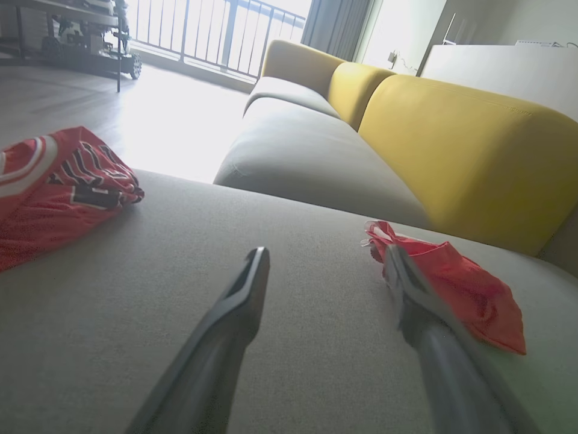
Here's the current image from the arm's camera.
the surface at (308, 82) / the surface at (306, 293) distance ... 7.8 ft
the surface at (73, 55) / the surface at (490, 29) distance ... 9.2 ft
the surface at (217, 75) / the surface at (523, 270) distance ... 11.1 ft
